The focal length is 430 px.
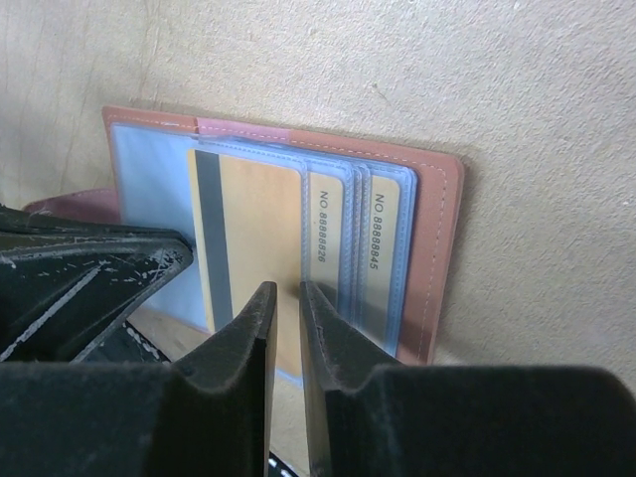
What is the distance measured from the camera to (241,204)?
0.183 metres

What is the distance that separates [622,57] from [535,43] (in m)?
0.018

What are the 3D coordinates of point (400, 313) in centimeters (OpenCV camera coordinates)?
(3.0, 2.7, 15.7)

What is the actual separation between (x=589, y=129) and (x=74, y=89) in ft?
0.705

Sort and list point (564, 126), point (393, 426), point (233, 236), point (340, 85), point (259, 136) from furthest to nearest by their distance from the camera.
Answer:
point (233, 236) → point (259, 136) → point (340, 85) → point (564, 126) → point (393, 426)

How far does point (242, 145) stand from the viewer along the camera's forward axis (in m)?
0.164

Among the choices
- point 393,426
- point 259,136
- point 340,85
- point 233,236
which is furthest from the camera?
point 233,236

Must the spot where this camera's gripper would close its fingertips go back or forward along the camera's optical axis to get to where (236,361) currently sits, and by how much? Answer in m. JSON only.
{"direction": "back", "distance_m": 0.071}

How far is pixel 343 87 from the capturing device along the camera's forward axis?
0.132m

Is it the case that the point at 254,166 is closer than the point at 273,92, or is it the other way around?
the point at 273,92

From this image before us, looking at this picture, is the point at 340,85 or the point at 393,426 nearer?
the point at 393,426

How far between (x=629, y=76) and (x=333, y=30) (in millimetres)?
75

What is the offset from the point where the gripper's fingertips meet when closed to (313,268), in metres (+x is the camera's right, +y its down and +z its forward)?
(0.008, -0.005, 0.026)

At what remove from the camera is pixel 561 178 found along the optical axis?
0.110m

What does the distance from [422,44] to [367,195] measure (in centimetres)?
5.1

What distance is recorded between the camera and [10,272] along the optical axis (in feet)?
0.491

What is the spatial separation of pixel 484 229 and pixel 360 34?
0.214ft

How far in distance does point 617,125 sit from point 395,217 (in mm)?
64

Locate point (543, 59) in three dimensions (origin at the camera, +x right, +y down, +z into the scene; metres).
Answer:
(0.052, -0.042, 0.104)

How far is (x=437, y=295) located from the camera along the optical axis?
0.140 metres

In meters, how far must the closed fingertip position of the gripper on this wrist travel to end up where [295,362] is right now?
0.047

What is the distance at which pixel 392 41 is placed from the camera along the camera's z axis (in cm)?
12.0

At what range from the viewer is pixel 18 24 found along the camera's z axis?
212mm

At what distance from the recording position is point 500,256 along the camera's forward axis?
12.4 centimetres

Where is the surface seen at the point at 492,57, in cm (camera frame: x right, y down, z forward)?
(4.3, -4.5, 10.9)

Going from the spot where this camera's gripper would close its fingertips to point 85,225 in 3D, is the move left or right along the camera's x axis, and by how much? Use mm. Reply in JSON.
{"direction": "left", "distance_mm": 83}

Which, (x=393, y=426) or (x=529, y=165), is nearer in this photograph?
(x=393, y=426)
